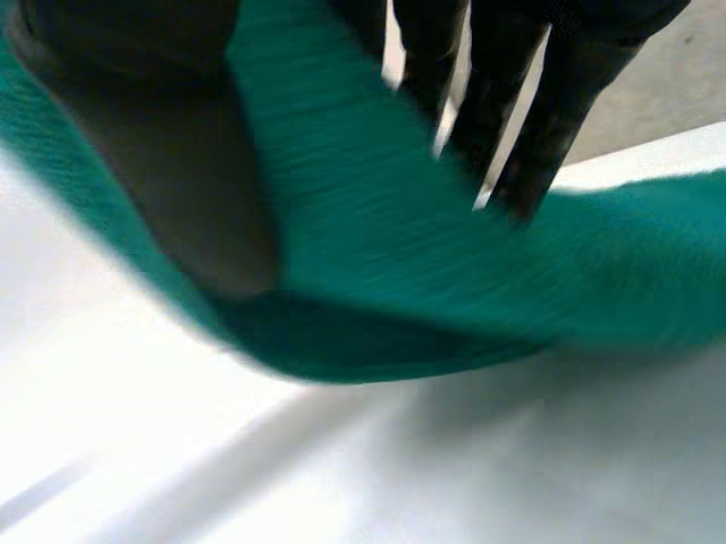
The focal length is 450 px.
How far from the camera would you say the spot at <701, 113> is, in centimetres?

around 52.1 centimetres

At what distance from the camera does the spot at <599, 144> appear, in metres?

around 0.634 metres

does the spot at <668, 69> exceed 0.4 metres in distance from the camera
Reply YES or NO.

YES

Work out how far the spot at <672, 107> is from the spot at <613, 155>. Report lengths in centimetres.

around 8.6 centimetres

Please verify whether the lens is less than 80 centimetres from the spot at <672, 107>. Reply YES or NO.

YES

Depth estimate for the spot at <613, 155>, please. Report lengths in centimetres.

around 60.6 centimetres

